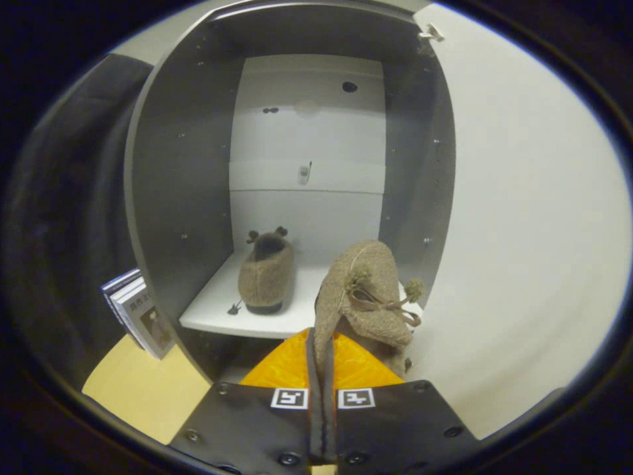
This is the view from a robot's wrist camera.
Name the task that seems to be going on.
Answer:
Putting away or taking out slippers
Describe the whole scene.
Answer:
A gripper with yellow-orange fingers holds a brown fuzzy slipper with pom-poms in front of an open cabinet with dark side panels. A similar slipper sits on the white shelf inside, and a white door stands open on the right. To the left, some books stand on a light wood surface near dark fabric.
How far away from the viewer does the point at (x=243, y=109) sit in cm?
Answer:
39.5 centimetres
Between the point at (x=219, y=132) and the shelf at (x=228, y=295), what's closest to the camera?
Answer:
The shelf at (x=228, y=295)
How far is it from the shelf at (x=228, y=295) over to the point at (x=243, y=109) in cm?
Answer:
44.9 centimetres
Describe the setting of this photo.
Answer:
An open cabinet with a white shelf
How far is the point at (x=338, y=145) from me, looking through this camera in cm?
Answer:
43.1 centimetres
